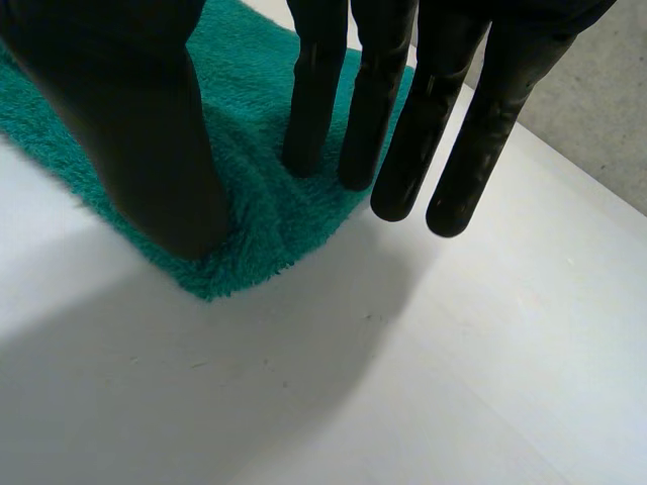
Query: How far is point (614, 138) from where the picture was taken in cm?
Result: 53.3 cm
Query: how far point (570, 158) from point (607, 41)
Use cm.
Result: 15.0 cm
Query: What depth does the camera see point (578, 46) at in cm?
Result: 52.0 cm
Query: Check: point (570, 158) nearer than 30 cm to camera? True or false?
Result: False
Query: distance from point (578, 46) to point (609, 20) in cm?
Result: 3.9 cm
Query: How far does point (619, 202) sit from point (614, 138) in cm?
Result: 9.0 cm
